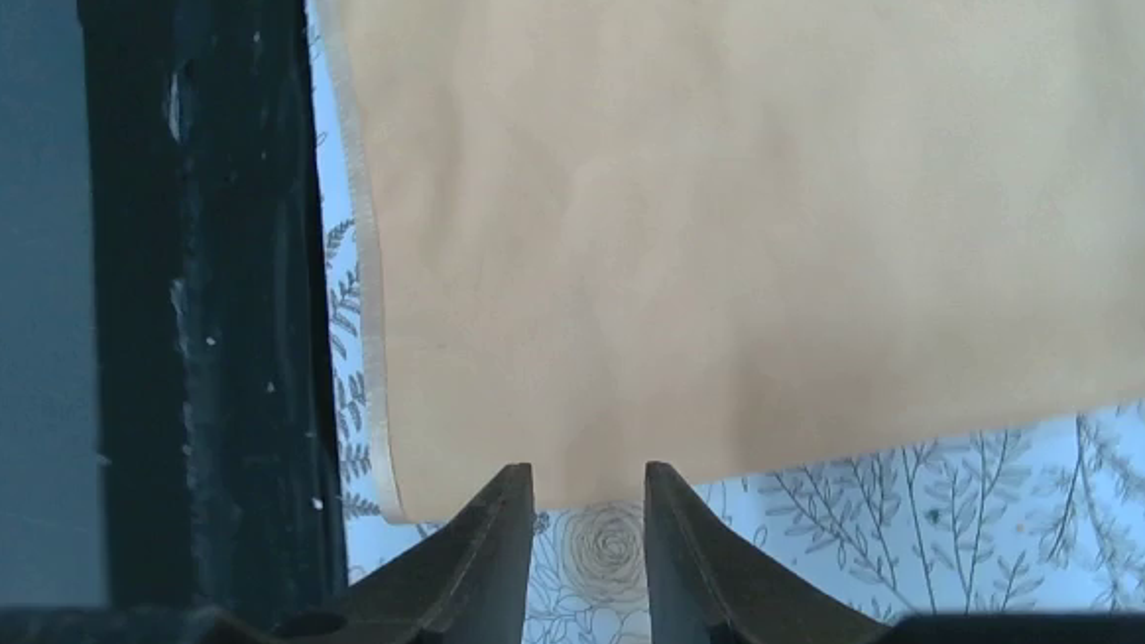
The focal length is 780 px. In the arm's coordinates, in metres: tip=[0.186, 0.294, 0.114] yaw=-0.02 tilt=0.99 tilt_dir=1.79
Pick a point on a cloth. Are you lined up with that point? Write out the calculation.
Cloth: pixel (734, 188)
Going straight down, the gripper lands at: (697, 467)
Gap right in the image ≈ 0.013 m
Gap up in the image ≈ 0.086 m
Image right, in the arm's axes = (cos(yaw), sin(yaw)) = (cos(-0.02), sin(-0.02)) = (1.000, -0.020)
Image up, in the arm's axes = (-sin(yaw), cos(yaw)) = (0.020, 1.000)
Move = gap right × image right + gap up × image up = 0.013 × (1.000, -0.020) + 0.086 × (0.020, 1.000) = (0.015, 0.086) m
Target = tip + move = (0.186, 0.294) + (0.015, 0.086) = (0.201, 0.380) m
Length of the move = √(0.015² + 0.086²) = 0.087 m
Lined up (within 0.02 m)? 0.087 ≥ 0.02, so no
